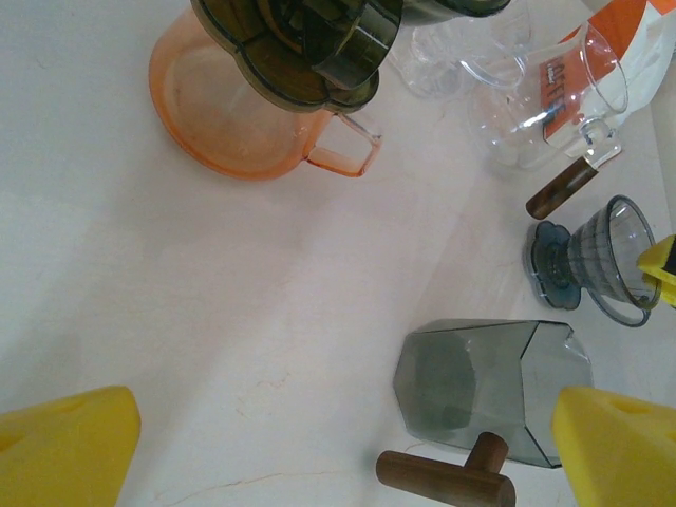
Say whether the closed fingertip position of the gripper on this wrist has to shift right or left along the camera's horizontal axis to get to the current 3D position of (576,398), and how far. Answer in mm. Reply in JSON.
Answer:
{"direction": "right", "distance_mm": 48}

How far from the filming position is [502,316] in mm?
374

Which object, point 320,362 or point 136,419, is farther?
point 320,362

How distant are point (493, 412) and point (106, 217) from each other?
0.227 meters

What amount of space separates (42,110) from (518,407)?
27.9cm

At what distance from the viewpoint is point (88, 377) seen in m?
0.189

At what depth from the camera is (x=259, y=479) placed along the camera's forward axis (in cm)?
22.4

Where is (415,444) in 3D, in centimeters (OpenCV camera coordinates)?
(5.4, 13.4, 29.0)

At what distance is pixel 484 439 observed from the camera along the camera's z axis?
22.6 centimetres

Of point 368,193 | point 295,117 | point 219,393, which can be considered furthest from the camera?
point 368,193

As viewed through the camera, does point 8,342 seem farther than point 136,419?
Yes

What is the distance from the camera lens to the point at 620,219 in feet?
1.308

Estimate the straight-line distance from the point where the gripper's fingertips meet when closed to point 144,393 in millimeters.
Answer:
148

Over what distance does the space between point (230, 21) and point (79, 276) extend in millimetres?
134

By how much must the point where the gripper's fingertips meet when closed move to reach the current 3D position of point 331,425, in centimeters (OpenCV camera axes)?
(-0.6, 7.1, 16.2)

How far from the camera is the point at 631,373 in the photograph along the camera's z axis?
0.498m

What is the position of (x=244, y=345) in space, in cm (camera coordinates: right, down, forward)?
(-5.3, 5.2, 23.4)

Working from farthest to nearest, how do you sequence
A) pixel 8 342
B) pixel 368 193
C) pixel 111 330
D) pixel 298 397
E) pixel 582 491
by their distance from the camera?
pixel 368 193, pixel 298 397, pixel 111 330, pixel 8 342, pixel 582 491

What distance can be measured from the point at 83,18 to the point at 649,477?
28.9 centimetres

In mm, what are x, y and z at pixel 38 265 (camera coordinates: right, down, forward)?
(-136, 6, 187)

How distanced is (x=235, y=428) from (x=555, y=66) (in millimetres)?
421

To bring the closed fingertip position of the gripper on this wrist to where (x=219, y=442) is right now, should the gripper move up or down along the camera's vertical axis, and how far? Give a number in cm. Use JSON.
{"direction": "down", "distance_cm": 6.4}

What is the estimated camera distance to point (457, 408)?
246 mm

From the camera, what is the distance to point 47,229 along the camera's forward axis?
19.1 cm

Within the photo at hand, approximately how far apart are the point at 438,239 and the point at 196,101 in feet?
0.690

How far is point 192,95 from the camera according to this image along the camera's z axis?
242 millimetres

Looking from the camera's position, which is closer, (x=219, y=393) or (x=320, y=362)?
(x=219, y=393)
